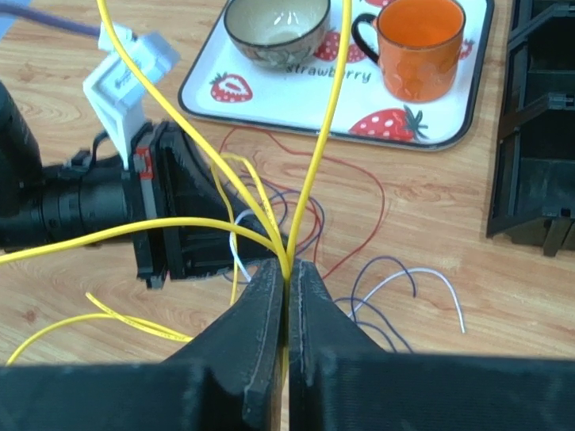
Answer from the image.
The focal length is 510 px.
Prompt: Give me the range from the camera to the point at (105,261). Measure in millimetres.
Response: Around 561 mm.

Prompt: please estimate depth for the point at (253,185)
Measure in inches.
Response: Around 22.6 in.

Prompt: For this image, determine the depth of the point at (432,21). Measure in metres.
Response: Around 0.555 m.

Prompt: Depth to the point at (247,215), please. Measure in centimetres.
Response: Around 34.8 cm.

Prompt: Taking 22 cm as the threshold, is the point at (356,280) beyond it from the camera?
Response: Yes.

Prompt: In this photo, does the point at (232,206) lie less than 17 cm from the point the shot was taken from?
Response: No.

